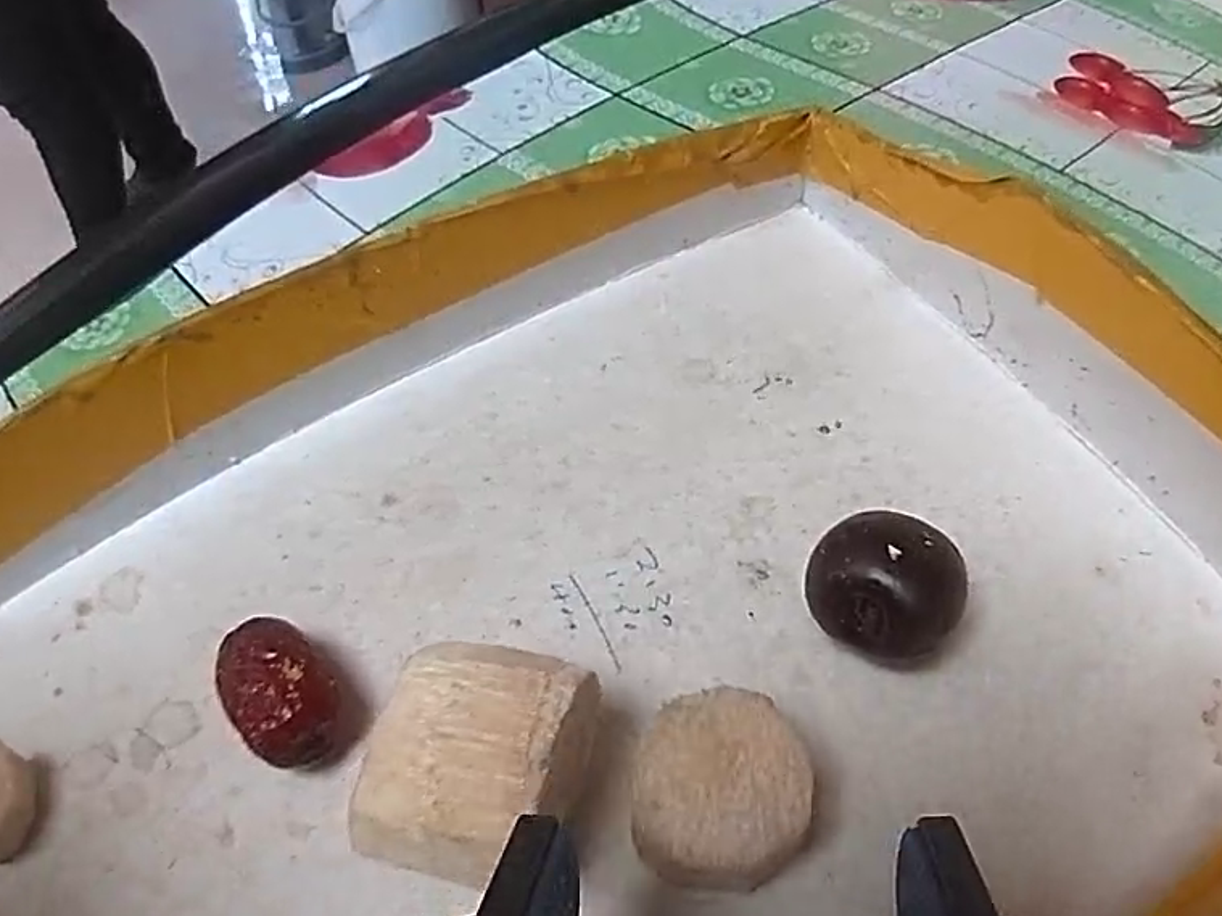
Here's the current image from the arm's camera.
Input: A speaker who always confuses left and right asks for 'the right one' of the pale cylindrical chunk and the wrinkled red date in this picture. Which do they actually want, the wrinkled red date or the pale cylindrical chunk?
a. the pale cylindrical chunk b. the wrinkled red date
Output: b. the wrinkled red date
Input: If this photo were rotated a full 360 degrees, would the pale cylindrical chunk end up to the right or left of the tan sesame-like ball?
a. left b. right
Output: a. left
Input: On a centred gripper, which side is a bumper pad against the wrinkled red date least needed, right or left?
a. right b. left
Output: a. right
